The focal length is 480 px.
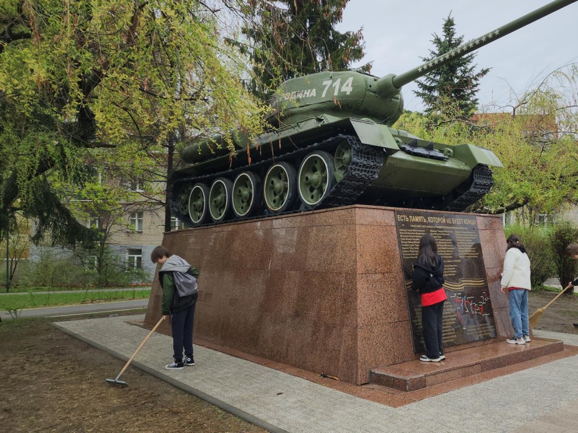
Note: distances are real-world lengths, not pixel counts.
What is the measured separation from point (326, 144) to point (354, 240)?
7.27ft

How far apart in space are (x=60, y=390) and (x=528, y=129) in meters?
16.8

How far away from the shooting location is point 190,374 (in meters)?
6.24

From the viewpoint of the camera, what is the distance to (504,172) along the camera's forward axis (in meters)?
15.9

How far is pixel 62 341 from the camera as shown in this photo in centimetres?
903

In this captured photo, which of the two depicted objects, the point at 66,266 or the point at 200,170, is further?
the point at 66,266

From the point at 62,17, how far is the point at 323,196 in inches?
175

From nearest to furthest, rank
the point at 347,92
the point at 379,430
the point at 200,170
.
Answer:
the point at 379,430 → the point at 347,92 → the point at 200,170

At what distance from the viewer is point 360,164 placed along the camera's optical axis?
7.36m

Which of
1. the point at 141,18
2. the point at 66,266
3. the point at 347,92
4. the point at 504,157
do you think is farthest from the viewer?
the point at 66,266

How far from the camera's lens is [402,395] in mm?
5168

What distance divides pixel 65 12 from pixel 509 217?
31.2 metres

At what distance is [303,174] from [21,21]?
4.69 metres

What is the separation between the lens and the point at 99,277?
2461 cm

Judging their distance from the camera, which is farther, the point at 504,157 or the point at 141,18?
the point at 504,157

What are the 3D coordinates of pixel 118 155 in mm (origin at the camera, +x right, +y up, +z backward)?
(-4672, 1666, -13172)

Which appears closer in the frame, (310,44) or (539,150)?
(310,44)

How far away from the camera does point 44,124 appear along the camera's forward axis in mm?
8773

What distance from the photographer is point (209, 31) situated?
5531mm

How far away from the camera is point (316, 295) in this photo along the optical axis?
6.64 m

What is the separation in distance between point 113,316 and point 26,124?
6.47 metres

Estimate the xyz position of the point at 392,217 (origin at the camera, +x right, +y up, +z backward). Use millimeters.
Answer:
(1466, -12, -6793)

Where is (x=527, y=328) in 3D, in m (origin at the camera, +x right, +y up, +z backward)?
(3.67, -1.72, -7.38)
